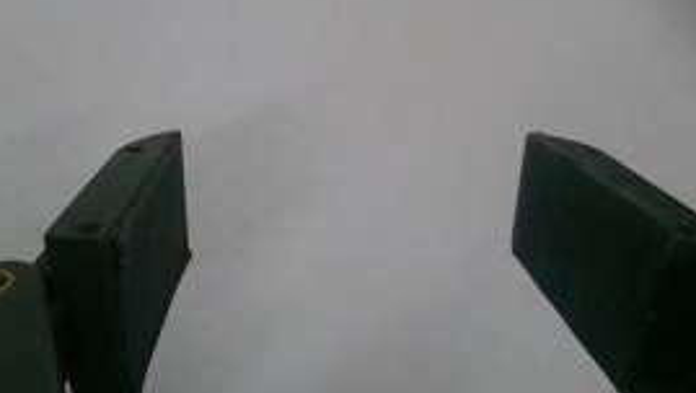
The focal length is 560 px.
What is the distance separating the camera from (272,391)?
0.479ft

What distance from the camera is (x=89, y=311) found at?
0.225ft

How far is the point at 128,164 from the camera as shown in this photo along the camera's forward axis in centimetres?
8.6

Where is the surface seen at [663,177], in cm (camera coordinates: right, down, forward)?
(13.2, -0.9, 25.0)

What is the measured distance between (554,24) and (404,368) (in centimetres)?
17.2

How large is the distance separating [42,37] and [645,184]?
0.15m

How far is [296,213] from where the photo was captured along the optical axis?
0.544ft

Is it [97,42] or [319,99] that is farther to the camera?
[319,99]

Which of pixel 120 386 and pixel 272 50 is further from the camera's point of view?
pixel 272 50

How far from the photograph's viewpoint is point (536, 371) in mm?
186

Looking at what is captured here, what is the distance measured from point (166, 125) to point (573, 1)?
204 millimetres

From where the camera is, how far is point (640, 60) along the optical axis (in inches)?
10.76

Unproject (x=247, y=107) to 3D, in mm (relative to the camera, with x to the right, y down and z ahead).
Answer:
(-31, -28, 170)

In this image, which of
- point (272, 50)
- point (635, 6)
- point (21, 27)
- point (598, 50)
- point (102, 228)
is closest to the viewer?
point (102, 228)

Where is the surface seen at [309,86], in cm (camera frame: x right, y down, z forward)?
(-1.3, -3.6, 18.3)

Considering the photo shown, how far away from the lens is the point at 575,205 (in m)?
0.10

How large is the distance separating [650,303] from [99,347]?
0.07 meters

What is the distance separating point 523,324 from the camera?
7.47 inches

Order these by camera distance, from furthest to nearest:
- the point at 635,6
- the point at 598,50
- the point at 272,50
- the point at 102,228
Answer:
1. the point at 635,6
2. the point at 598,50
3. the point at 272,50
4. the point at 102,228

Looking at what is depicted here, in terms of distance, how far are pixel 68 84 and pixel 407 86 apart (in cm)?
11.4

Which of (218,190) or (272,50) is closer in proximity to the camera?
(218,190)

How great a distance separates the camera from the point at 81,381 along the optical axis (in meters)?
0.07

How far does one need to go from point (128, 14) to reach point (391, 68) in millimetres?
92
